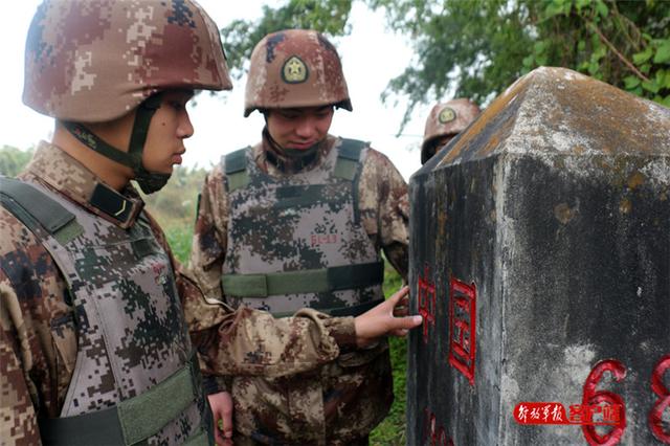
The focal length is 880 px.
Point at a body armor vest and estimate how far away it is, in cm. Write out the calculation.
Pixel: (299, 238)
Opposite edges: (249, 148), (335, 315)
Size in the image = sqrt((335 - 249)^2 + (315 - 148)^2) = 188 px
Actual size: about 44.9 cm
Depth = focal length * actual size / size in the image = 880 * 44.9 / 188 = 210.2 cm
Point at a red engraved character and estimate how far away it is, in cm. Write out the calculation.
Pixel: (463, 327)
Opposite edges: (460, 281), (470, 384)
Size in the image = sqrt((470 - 460)^2 + (384 - 281)^2) = 103 px
Actual size: about 16.9 cm
Depth = focal length * actual size / size in the image = 880 * 16.9 / 103 = 144.4 cm
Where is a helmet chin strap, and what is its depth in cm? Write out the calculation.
Pixel: (133, 147)
Opposite edges: (64, 120), (170, 175)
Size in the image = sqrt((170 - 64)^2 + (175 - 120)^2) = 119 px
Actual size: about 19.3 cm
Depth = focal length * actual size / size in the image = 880 * 19.3 / 119 = 142.7 cm
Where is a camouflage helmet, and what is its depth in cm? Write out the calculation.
Pixel: (295, 72)
Opposite edges: (248, 75), (341, 71)
Size in the image = sqrt((341 - 248)^2 + (75 - 71)^2) = 93 px
Actual size: about 22.7 cm
Depth = focal length * actual size / size in the image = 880 * 22.7 / 93 = 214.8 cm
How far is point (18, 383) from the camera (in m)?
1.182
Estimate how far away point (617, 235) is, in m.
1.252
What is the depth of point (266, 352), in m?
1.713
